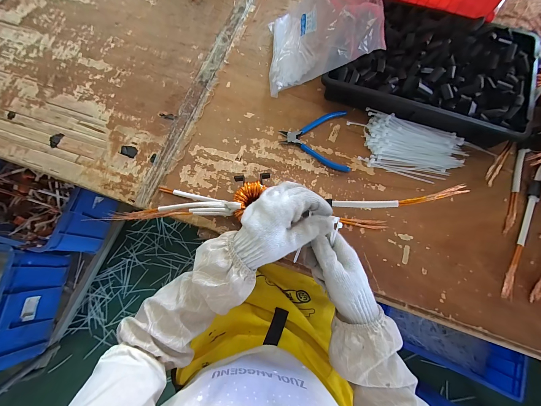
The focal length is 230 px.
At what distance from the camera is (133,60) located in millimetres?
531

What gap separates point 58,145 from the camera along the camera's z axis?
47.4 cm

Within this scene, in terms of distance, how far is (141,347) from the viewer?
0.956 feet

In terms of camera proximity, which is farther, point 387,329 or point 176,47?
point 176,47

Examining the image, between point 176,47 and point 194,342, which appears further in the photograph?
point 176,47

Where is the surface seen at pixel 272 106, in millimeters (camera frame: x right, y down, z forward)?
(4, -204, 493)

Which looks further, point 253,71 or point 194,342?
point 253,71

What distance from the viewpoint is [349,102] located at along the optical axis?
1.531 ft

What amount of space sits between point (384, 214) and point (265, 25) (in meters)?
0.512

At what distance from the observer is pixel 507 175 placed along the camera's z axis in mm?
447

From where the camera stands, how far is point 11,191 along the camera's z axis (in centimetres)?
97.5

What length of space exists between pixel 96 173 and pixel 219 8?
1.573 feet

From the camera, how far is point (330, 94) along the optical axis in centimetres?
47.4

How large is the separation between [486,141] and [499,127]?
4.6cm

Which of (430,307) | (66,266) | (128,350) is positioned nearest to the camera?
(128,350)

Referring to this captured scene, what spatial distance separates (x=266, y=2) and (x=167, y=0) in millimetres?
247

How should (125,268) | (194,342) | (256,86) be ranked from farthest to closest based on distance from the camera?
(125,268) > (256,86) > (194,342)

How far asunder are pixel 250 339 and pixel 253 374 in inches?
6.59

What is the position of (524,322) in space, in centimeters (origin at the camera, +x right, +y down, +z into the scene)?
(40.8, 19.1, 37.6)

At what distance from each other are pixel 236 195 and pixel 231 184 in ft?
0.196

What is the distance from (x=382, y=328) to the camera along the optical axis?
29.4cm

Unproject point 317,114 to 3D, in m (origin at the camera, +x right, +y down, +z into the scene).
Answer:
(0.097, -0.183, 0.486)

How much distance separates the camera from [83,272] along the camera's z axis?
38.63 inches
